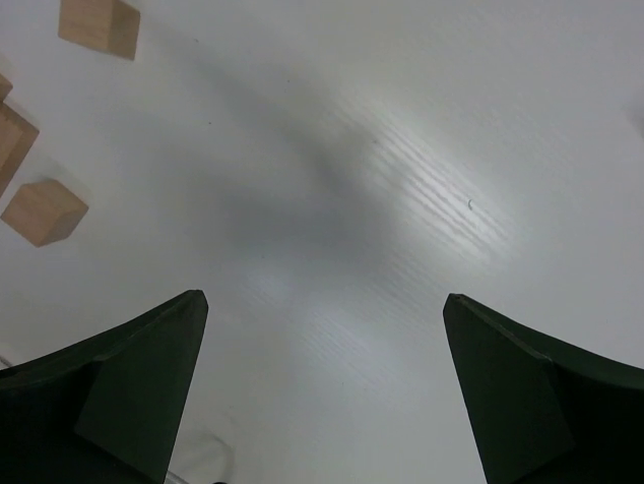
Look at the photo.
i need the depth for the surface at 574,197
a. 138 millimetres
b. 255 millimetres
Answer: b
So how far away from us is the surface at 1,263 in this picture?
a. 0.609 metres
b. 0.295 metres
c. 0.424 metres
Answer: b
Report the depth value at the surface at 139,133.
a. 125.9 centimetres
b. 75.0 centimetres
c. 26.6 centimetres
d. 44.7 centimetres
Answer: c
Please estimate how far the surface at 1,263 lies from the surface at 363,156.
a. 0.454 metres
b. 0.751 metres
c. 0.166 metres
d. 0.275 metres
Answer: d
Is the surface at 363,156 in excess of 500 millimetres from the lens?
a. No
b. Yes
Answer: a
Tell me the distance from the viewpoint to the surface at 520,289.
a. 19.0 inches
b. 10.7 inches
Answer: b
